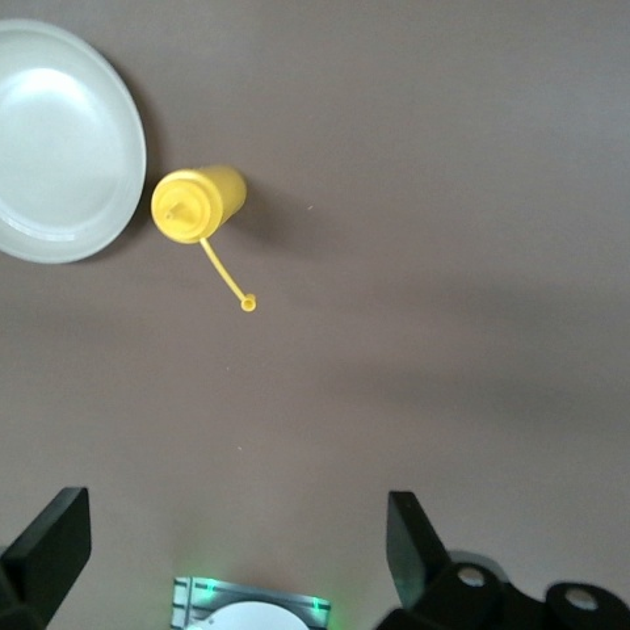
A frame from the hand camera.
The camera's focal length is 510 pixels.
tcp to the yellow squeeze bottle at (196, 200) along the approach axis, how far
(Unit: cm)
17.0
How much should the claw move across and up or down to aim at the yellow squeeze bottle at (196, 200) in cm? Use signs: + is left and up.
(3.8, 11.4)
